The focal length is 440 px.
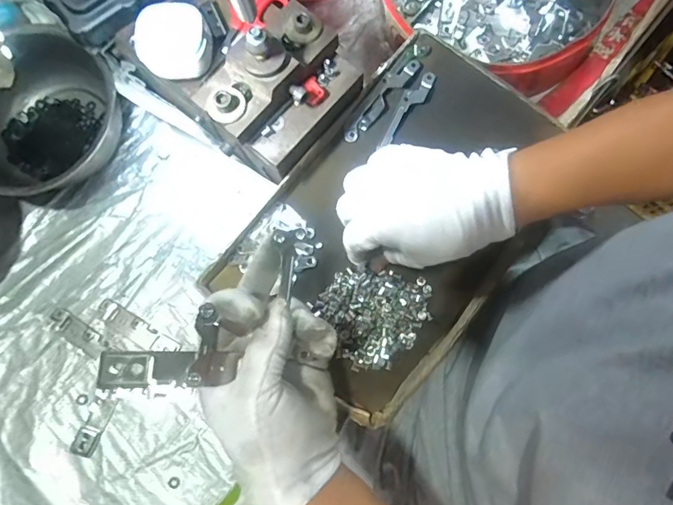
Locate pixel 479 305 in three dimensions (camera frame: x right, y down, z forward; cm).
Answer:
(11.8, 4.3, 35.4)

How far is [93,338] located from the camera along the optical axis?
1.467 ft

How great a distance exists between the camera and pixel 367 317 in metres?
0.361

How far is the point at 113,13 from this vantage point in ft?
1.240

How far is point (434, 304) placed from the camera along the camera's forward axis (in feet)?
1.186

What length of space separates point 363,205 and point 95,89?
348 mm

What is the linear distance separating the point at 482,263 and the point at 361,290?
103mm

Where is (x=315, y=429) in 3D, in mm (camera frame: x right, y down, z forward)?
(-12, 108, 271)

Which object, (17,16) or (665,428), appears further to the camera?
(17,16)

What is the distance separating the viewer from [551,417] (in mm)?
238

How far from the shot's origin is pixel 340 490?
11.59 inches

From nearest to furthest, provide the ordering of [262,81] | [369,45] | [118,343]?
[262,81], [118,343], [369,45]

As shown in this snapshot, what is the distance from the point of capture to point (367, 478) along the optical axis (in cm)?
48.8

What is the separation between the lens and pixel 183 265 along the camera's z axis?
1.496 feet

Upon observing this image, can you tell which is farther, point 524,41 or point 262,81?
point 524,41

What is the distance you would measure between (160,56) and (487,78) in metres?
0.274

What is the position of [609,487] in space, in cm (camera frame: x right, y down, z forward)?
(12.7, 10.9, 19.4)

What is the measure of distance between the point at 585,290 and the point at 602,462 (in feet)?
0.386

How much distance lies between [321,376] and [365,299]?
0.088m

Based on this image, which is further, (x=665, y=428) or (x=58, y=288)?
(x=58, y=288)

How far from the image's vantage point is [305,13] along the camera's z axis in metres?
0.359

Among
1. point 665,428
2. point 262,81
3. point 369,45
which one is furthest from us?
point 369,45

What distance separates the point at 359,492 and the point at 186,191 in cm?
33.3
